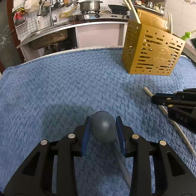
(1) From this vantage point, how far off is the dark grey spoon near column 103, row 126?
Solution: approximately 10.1 cm
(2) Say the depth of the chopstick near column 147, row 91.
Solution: approximately 18.2 cm
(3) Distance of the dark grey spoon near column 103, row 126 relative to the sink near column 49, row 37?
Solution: approximately 100.6 cm
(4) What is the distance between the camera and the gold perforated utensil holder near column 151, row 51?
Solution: approximately 16.4 cm
